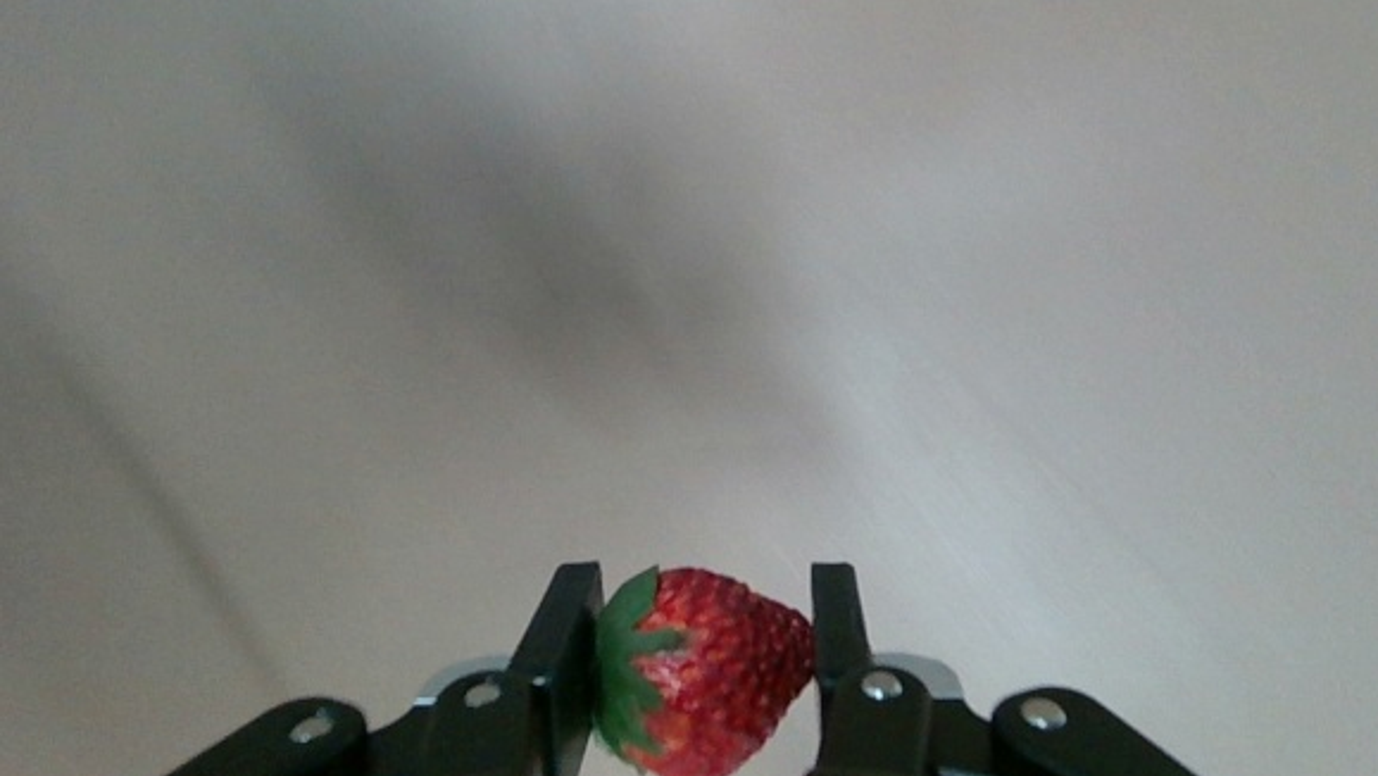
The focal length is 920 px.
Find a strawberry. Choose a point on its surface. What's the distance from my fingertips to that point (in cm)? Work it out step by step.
Where the fingertips would meet: pixel (706, 617), depth ≈ 16.4 cm
Strawberry: pixel (705, 660), depth ≈ 13.1 cm
Ahead = object depth − fingertip depth = 13.1 − 16.4 = -3.3 cm
Right of the fingertips ≈ 0.2 cm
Down from the fingertips ≈ -0.6 cm
Straight-line distance = √(ahead² + right² + down²) = √((-3.3)² + 0.2² + (-0.6)²) = 3.4 cm
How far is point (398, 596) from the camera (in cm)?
25.5
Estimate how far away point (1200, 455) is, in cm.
26.3
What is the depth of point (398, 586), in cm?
25.5
